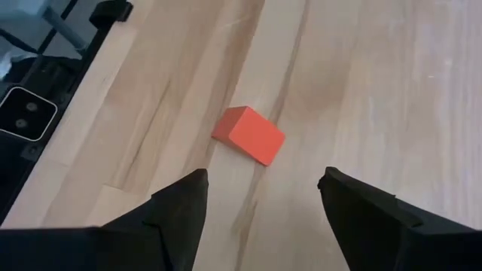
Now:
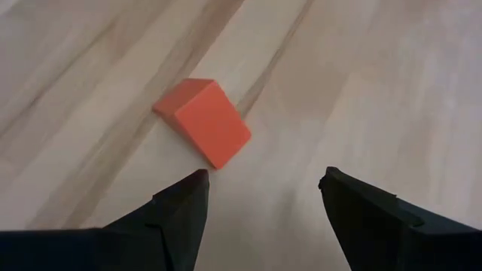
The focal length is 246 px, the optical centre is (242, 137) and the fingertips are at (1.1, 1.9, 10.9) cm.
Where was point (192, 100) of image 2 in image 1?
[237, 124]
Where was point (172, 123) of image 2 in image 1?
[228, 143]
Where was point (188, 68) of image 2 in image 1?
[227, 100]
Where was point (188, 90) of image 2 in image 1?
[232, 117]
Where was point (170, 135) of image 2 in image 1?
[229, 151]
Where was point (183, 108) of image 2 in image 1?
[233, 131]
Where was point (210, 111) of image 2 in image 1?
[251, 128]
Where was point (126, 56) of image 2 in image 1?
[183, 104]
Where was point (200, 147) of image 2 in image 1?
[251, 154]
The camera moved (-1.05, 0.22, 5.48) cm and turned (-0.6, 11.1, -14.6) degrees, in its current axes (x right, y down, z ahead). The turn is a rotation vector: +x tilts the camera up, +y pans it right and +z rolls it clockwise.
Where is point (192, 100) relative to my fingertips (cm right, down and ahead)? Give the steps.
Same point in image 1: (237, 124)
Lens distortion: small
Corrected for the turn = (237, 124) rotated by (0.6, -11.1, 14.6) degrees = (193, 114)
Parallax in y = 114 − 100 = 14 px
Pixels from centre = 114 − 137 = -23 px
Depth = (focal length × move down − pixels from centre × move ahead) ÷ parallax = (246 × 0.22 − (-23) × 5.48) ÷ 14 = (54.12 − (-126.04)) ÷ 14 = 180.16 ÷ 14 = 12.9 cm
Right of the camera = (x − centre x) × depth ÷ focal length = (192 − 242) × 12.9 ÷ 246 = -2.6 cm
Down from the camera = (y − centre y) × depth ÷ focal length = (100 − 137) × 12.9 ÷ 246 = -1.9 cm
From the fingertips = (right, down, depth) − fingertips = (-2.6, -1.9, 12.9) − (1.1, 1.9, 10.9) = (-3.7, -3.8, 2.0) cm
Would closing now pinch that exact spot? no
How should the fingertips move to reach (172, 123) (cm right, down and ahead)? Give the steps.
Same point in image 1: (228, 143)
Lens distortion: small
Corrected for the turn = (228, 143) rotated by (0.6, -11.1, 14.6) degrees = (179, 131)
Parallax in y = 131 − 123 = 8 px, too small to triangulate
Depth by eye ≈ 13.6 cm
Right of the camera = (x − centre x) × depth ÷ focal length = (172 − 242) × 13.6 ÷ 246 = -3.9 cm
Down from the camera = (y − centre y) × depth ÷ focal length = (123 − 137) × 13.6 ÷ 246 = -0.8 cm
From the fingertips = (right, down, depth) − fingertips = (-3.9, -0.8, 13.6) − (1.1, 1.9, 10.9) = (-5.0, -2.7, 2.7) cm
Would closing now pinch that exact spot? no
